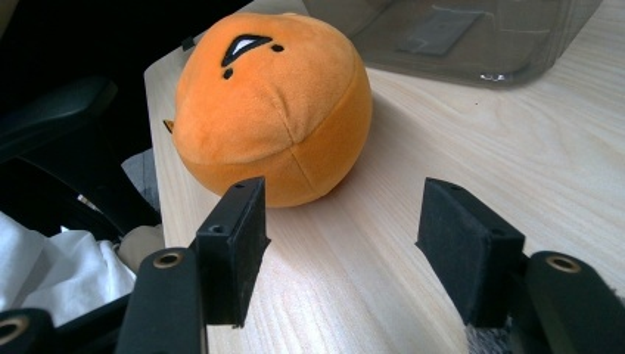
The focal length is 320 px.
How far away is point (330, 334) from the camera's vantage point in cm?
15.8

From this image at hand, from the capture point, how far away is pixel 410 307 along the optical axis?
0.498 ft

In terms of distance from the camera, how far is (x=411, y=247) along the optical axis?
170mm

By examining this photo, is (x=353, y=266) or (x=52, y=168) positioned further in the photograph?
(x=52, y=168)

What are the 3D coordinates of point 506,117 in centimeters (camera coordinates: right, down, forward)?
(12.2, -3.7, 20.0)

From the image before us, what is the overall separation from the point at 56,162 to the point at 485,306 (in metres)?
0.510

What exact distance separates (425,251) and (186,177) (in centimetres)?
23.7

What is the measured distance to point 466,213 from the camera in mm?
78

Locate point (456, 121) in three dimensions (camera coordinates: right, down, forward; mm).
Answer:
(96, -37, 213)

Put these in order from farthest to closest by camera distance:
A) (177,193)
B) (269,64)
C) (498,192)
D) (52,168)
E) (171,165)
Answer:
(52,168)
(171,165)
(177,193)
(498,192)
(269,64)

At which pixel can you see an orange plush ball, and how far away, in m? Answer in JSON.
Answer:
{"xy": [273, 111], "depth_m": 0.144}

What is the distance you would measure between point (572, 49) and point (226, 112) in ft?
0.760

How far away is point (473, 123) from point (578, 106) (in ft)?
0.181

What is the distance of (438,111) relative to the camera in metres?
0.225

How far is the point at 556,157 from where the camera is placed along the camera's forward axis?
17.1 cm

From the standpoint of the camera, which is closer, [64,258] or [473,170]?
[473,170]

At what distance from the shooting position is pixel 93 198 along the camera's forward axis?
1.560 feet

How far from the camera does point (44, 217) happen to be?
1238mm
